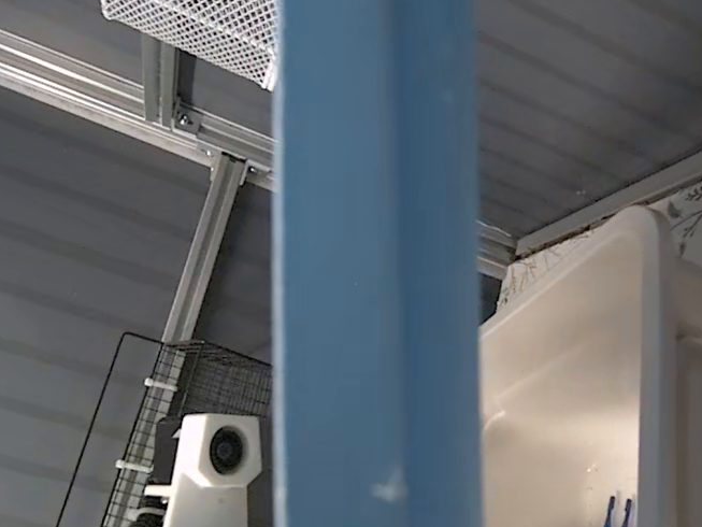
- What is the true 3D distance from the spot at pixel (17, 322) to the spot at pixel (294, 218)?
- roughly 85.3 cm
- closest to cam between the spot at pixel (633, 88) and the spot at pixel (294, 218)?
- the spot at pixel (294, 218)
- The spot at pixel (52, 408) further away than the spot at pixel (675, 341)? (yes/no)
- yes
